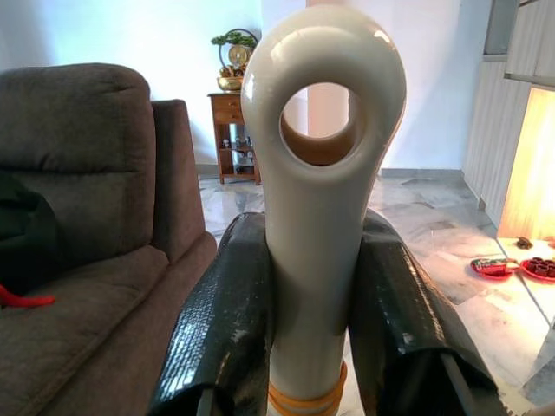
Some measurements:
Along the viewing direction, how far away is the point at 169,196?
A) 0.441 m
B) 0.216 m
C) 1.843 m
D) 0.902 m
D)
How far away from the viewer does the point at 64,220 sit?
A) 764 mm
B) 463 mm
A)
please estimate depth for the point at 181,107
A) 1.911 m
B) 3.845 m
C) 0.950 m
C)
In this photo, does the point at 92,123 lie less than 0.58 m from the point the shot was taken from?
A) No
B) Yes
A)
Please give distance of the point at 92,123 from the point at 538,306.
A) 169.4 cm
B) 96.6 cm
A)
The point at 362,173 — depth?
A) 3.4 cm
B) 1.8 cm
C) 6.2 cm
C)
